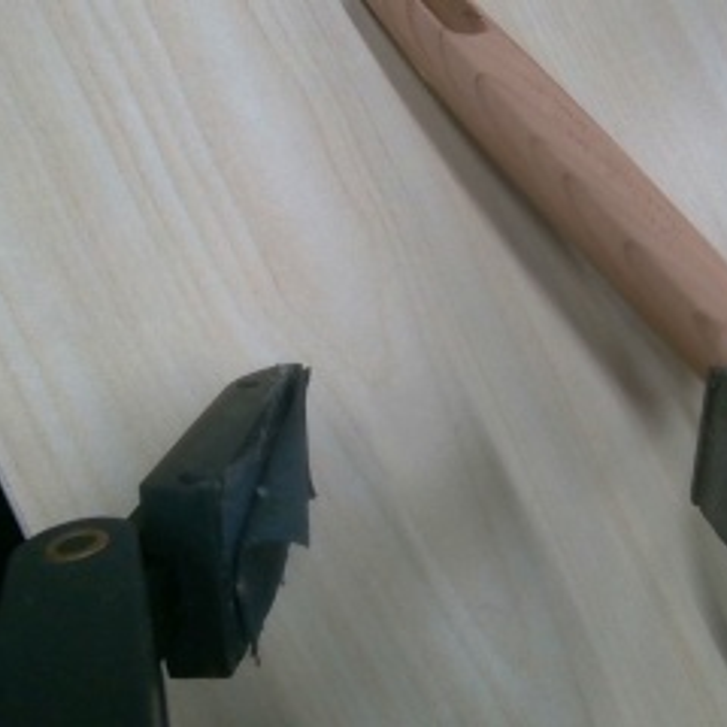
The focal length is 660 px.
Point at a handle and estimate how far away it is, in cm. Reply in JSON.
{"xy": [561, 159], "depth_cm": 14.1}
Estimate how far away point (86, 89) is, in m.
0.121
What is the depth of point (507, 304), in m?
0.147
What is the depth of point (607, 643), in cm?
14.1
